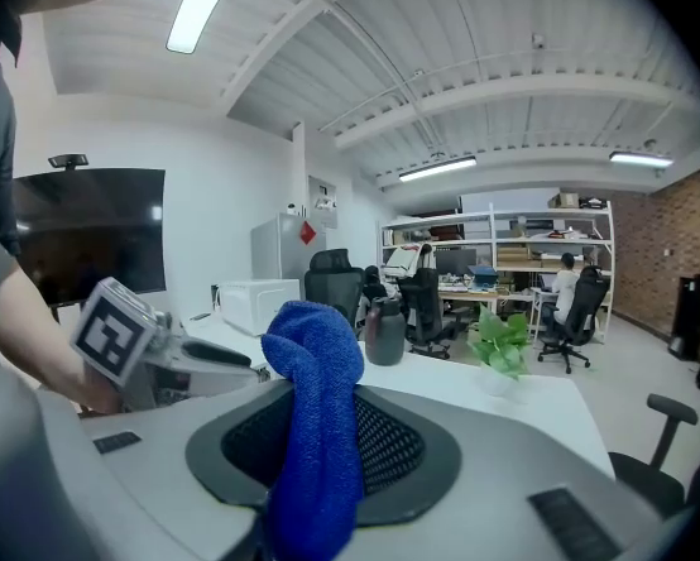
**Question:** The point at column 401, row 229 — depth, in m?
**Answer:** 3.59

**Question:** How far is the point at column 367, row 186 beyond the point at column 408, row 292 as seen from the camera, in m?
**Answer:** 1.61

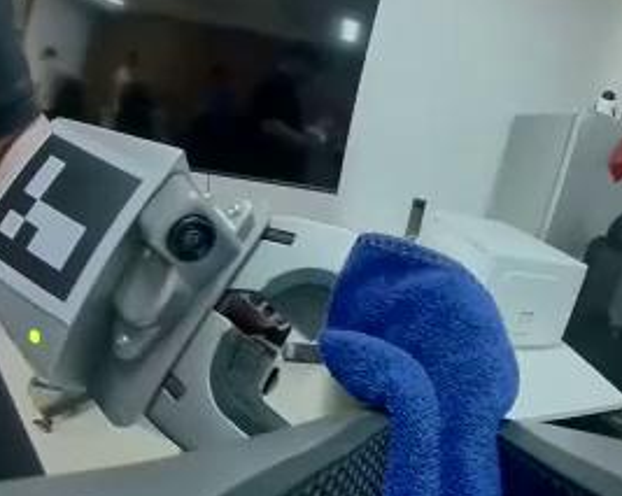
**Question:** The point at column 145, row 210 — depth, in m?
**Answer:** 0.13

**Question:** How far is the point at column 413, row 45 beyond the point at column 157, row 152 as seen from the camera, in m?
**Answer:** 1.26

